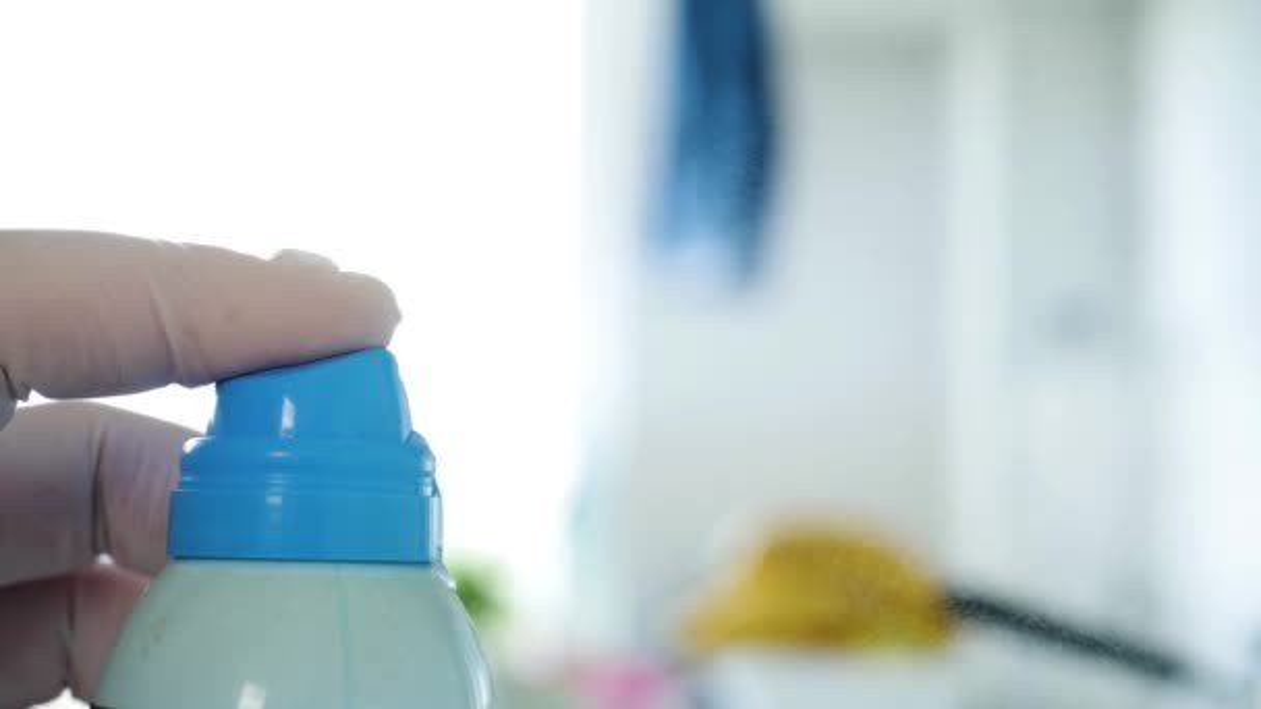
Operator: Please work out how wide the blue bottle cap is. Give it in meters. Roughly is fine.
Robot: 0.03 m
